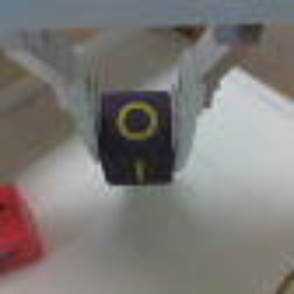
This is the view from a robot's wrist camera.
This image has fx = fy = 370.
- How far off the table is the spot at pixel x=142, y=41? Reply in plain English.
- It's 0.0 in up.
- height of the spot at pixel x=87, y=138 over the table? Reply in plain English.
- It's 2.0 in up.
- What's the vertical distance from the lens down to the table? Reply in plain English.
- The camera is at 8.5 in.
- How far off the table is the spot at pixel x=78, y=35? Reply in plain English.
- It's 2.9 in up.
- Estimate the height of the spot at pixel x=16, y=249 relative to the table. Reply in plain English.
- It's 1.0 in up.
